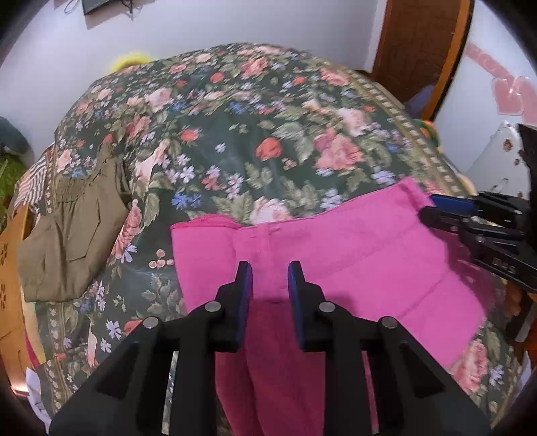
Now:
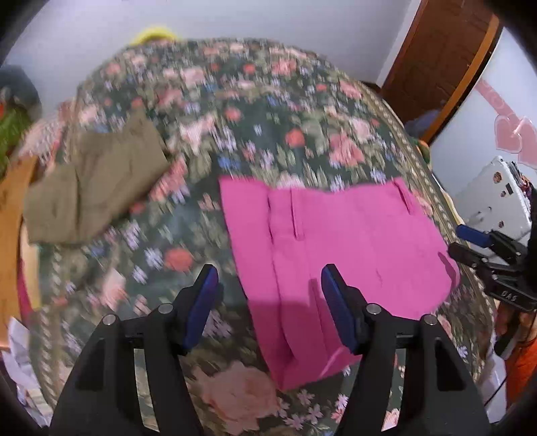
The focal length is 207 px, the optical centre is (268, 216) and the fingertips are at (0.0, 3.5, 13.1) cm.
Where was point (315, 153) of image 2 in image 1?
[296, 161]
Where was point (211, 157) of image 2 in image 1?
[160, 197]
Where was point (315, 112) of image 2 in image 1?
[292, 110]
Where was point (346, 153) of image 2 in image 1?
[338, 154]
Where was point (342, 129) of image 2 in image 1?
[329, 125]
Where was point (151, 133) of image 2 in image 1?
[111, 176]
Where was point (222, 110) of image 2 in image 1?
[176, 132]
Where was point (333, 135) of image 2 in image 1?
[318, 134]
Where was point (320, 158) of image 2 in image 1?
[304, 166]
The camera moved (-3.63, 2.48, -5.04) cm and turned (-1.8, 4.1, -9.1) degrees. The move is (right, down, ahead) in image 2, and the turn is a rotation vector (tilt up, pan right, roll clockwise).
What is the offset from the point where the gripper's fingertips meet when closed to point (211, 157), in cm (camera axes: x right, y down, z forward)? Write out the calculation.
Same point in image 1: (160, 197)
Lens distortion: too large to triangulate
Depth by eye ≈ 19.6 cm
Right of the camera ≈ -5.8 cm
Down from the camera ≈ -6.0 cm
From the fingertips = (right, down, depth) - fingertips = (-5.8, -6.0, 19.6) - (0.0, 3.5, 13.1) = (-5.8, -9.5, 6.5) cm
Between the fingers? no
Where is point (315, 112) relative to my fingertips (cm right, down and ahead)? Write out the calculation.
Same point in image 1: (292, 110)
Lens distortion: too large to triangulate
Depth by eye ≈ 26.6 cm
Right of the camera ≈ 6.8 cm
Down from the camera ≈ -15.1 cm
From the fingertips = (right, down, depth) - fingertips = (6.8, -15.1, 26.6) - (0.0, 3.5, 13.1) = (6.8, -18.6, 13.5) cm
Between the fingers? no
